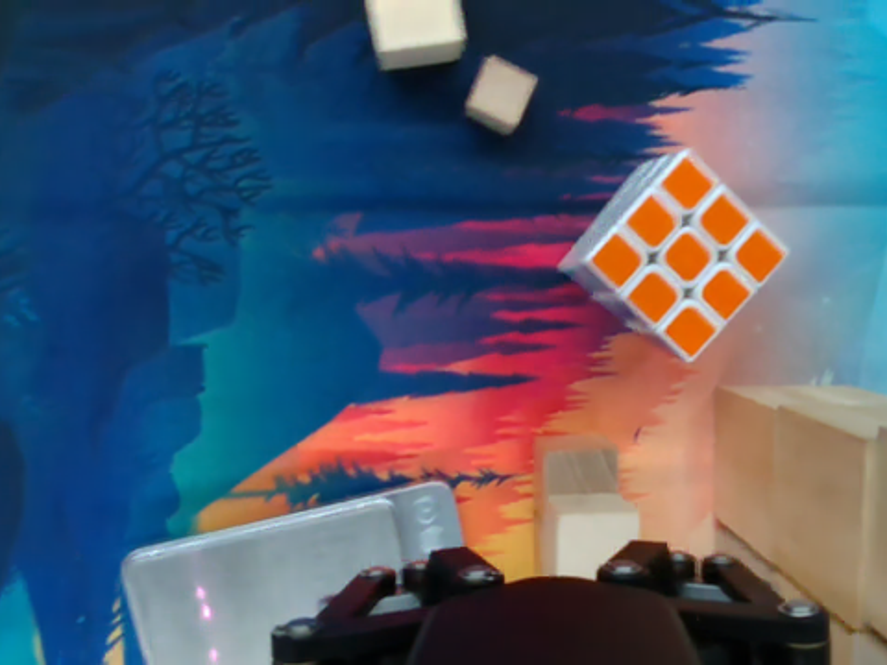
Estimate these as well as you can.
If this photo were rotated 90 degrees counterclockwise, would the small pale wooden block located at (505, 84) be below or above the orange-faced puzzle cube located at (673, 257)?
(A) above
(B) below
B
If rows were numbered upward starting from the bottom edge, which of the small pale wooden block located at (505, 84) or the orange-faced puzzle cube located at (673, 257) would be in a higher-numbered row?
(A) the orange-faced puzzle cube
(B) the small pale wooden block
B
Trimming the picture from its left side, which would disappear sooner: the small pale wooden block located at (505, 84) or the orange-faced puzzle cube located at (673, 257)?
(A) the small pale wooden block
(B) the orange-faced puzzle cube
A
